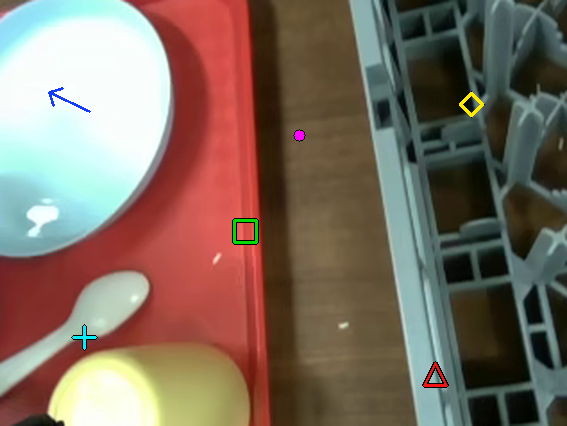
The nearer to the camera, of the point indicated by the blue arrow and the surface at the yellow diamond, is the surface at the yellow diamond.
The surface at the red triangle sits 20.2 cm from the camera.
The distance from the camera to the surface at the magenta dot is 35.6 cm.
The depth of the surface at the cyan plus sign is 35.8 cm.
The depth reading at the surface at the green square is 34.7 cm.
